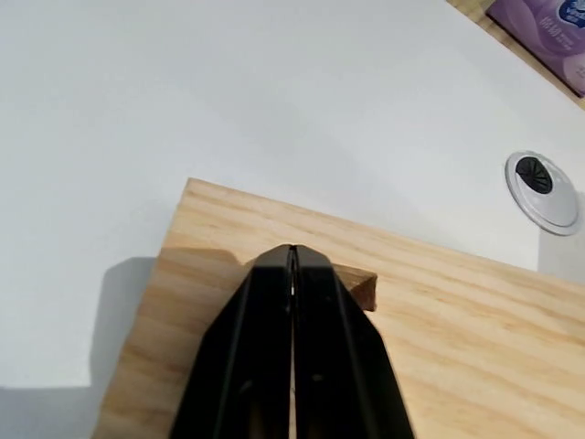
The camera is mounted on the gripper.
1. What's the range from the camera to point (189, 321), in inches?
The depth is 3.8in.
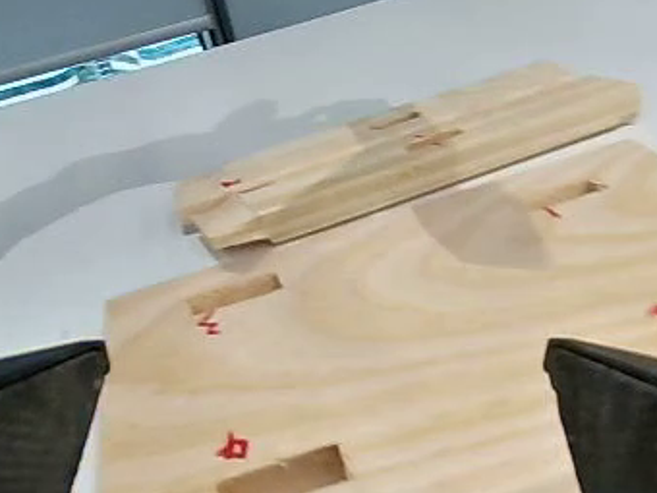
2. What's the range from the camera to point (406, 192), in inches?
The depth is 11.8in.
